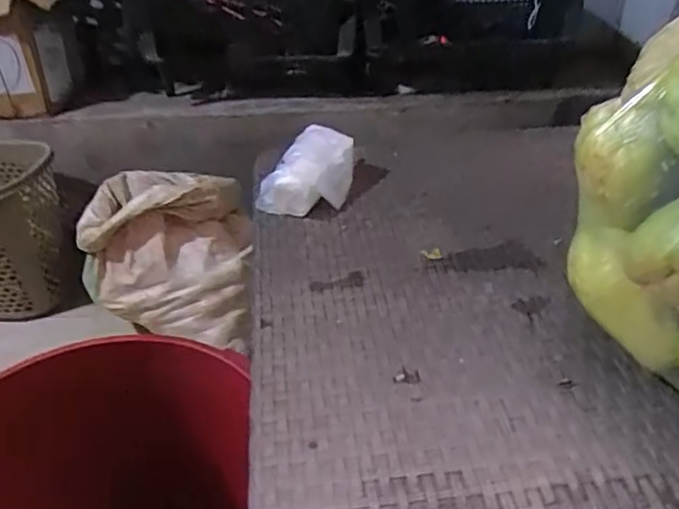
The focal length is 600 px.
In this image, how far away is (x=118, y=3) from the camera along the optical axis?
1587 millimetres

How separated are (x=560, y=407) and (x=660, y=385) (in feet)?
0.281

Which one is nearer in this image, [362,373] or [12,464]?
[362,373]

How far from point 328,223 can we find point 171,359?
0.265 metres

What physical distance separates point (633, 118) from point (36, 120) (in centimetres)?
139.8

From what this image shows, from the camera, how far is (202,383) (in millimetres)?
738

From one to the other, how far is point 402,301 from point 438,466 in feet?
0.586

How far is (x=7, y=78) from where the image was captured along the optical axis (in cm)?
140.3

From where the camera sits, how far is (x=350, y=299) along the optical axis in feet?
1.871

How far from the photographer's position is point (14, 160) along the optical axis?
57.93 inches

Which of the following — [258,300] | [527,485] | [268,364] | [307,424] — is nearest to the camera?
[527,485]

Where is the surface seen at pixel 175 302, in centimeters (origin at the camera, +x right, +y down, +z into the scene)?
(-37.5, 11.0, 136.1)

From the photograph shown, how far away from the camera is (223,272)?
4.416 feet

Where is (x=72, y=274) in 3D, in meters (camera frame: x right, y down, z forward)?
(-0.635, 0.047, 1.418)

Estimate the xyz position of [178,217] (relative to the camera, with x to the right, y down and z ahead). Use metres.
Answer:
(-0.355, -0.081, 1.314)

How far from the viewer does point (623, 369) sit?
19.16 inches

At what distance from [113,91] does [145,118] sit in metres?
0.438

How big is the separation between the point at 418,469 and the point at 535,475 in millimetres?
82

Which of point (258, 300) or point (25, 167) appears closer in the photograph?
point (258, 300)

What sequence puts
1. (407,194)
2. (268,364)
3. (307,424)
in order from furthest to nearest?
1. (407,194)
2. (268,364)
3. (307,424)

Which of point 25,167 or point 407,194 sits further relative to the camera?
point 25,167

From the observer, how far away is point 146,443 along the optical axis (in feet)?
2.427

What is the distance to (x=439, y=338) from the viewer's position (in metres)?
0.523
